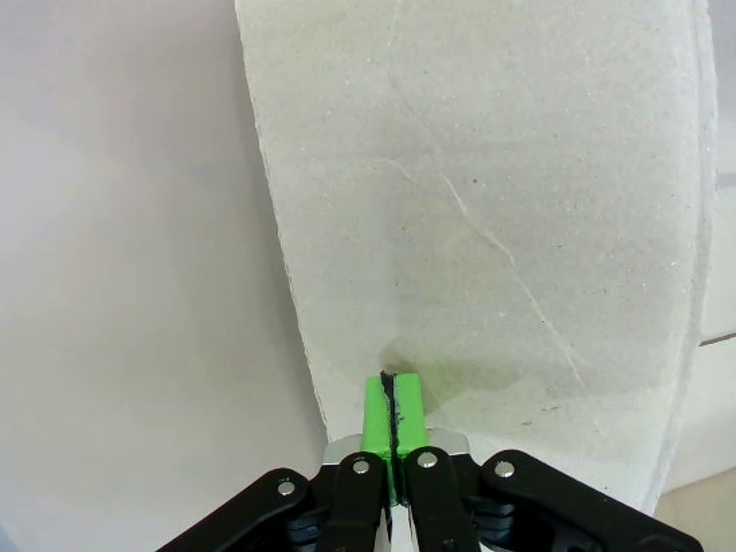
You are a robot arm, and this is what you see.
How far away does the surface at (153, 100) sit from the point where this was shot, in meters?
The depth is 0.179 m.
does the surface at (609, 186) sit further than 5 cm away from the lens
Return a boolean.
True
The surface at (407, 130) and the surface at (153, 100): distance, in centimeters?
Just about 11.6 cm.
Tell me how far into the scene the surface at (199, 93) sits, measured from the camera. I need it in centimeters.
Around 17.8 cm.
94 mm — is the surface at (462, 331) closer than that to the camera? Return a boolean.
False
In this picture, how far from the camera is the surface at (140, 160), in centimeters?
Close to 18.9 cm.
